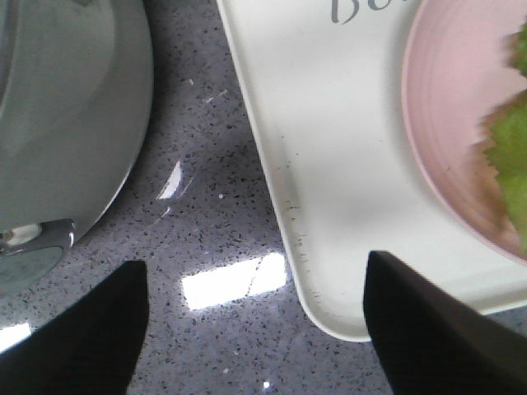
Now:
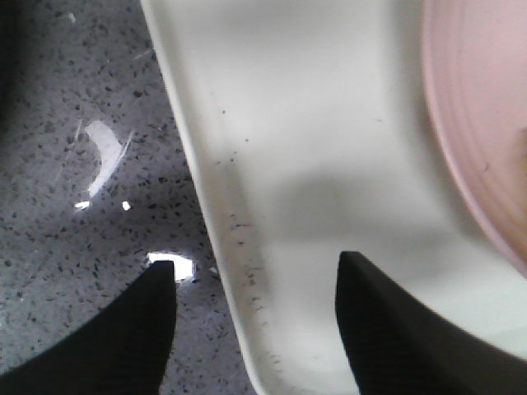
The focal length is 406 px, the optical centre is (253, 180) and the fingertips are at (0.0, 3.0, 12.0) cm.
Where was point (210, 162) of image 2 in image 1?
[275, 167]
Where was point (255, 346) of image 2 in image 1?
[304, 286]
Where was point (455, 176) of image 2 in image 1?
[423, 171]
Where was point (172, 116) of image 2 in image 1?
[250, 139]
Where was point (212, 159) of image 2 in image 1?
[276, 166]
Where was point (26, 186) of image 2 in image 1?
[159, 184]
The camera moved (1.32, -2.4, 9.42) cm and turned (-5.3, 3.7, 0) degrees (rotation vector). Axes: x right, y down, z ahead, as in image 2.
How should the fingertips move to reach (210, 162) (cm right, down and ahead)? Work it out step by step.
In image 1: (275, 167)
Lens distortion: small
Without the rotation = (275, 167) rotated by (5.3, -3.7, 0) degrees = (249, 129)
Shift in x = 249 - 210 = 39 px
Pixels from centre = 249 - 253 = -4 px
Depth = (focal length * move right - pixels from centre * move ahead) / shift = (406 * 1.32 - (-4) * 9.42) / 39 = (535.92 - (-37.68)) / 39 = 573.6 / 39 = 14.7 cm
Right of the camera = (x - centre x) * depth / focal length = (210 - 253) * 14.7 / 406 = -1.6 cm
Down from the camera = (y - centre y) * depth / focal length = (162 - 180) * 14.7 / 406 = -0.7 cm
From the fingertips = (right, down, depth) - fingertips = (-1.6, -0.7, 14.7) - (0.0, 3.0, 12.0) = (-1.6, -3.7, 2.7) cm
Between the fingers? no
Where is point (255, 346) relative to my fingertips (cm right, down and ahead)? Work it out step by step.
In image 1: (304, 286)
Lens distortion: small
Without the rotation = (304, 286) rotated by (5.3, -3.7, 0) degrees = (277, 246)
Shift in y = 246 - 346 = -100 px
Pixels from centre = 246 - 180 = 66 px
Depth = (focal length * move down - pixels from centre * move ahead) / shift = (406 * (-2.4) - 66 * 9.42) / (-100) = (-974.4 - 621.72) / (-100) = -1596.12 / (-100) = 16.0 cm
Right of the camera = (x - centre x) * depth / focal length = (255 - 253) * 16.0 / 406 = 0.1 cm
Down from the camera = (y - centre y) * depth / focal length = (346 - 180) * 16.0 / 406 = 6.5 cm
From the fingertips = (right, down, depth) - fingertips = (0.1, 6.5, 16.0) - (0.0, 3.0, 12.0) = (0.1, 3.5, 4.0) cm
Between the fingers? no
